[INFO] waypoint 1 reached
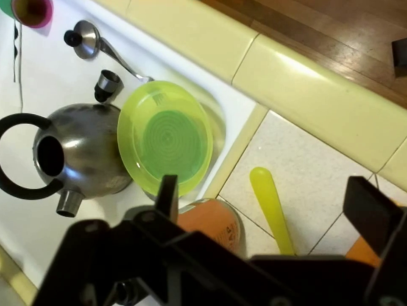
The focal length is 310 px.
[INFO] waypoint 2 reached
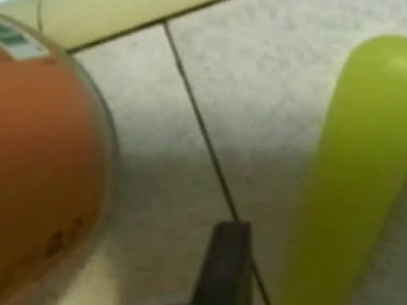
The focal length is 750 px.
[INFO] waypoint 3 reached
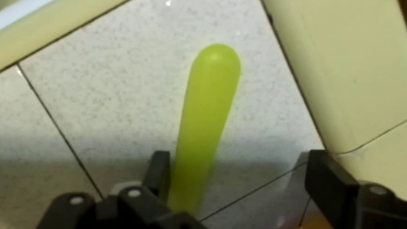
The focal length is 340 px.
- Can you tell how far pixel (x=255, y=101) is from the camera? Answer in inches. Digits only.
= 6.4
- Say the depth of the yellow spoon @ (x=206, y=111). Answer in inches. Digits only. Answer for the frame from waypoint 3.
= 6.1
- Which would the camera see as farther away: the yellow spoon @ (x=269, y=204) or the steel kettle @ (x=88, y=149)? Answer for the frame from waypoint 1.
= steel kettle
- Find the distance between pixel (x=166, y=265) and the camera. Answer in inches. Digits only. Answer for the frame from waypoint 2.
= 7.6
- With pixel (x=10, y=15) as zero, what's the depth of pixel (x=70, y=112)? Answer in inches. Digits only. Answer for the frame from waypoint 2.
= -1.0
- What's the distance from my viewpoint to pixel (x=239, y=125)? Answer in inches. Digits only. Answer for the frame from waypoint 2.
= 7.0
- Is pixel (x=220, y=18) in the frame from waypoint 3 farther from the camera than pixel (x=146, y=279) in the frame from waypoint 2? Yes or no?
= No
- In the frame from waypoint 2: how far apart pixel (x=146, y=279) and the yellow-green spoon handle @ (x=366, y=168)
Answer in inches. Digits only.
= 2.5
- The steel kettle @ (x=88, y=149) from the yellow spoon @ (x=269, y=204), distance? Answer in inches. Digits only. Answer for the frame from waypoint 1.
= 14.3
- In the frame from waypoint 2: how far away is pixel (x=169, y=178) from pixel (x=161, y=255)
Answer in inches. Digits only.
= 0.8
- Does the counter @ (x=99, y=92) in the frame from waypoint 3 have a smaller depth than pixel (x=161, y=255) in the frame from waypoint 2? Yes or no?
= Yes
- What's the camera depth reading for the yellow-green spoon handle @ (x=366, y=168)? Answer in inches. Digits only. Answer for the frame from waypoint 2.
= 6.6
